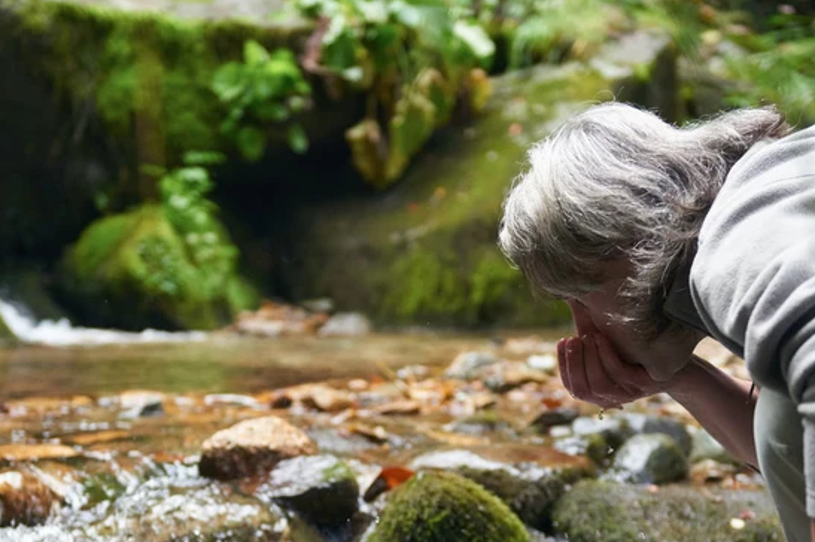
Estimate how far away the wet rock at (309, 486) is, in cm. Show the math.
Edge pixels: (258, 492), (360, 493)
Real size ≈ 28.7 cm
Size in pixels = √((360 - 258)² + (493 - 492)²) = 102 px
Focal length ≈ 1110 px
Depth = focal length × real size / size in pixels = 1110 × 28.7 / 102 = 312.3 cm
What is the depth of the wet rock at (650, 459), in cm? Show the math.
Edge pixels: (613, 459), (688, 459)
Real size ≈ 26.0 cm
Size in pixels = 688 - 613 = 75 px
Depth = focal length × real size / size in pixels = 1110 × 26.0 / 75 = 384.8 cm
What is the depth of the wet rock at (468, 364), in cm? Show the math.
Edge pixels: (449, 377), (491, 351)
Real size ≈ 25.2 cm
Size in pixels = √((491 - 449)² + (377 - 351)²) = 49 px
Depth = focal length × real size / size in pixels = 1110 × 25.2 / 49 = 570.9 cm
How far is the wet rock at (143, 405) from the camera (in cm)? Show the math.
Edge pixels: (118, 406), (165, 400)
Real size ≈ 18.7 cm
Size in pixels = √((165 - 118)² + (406 - 400)²) = 47 px
Depth = focal length × real size / size in pixels = 1110 × 18.7 / 47 = 441.6 cm
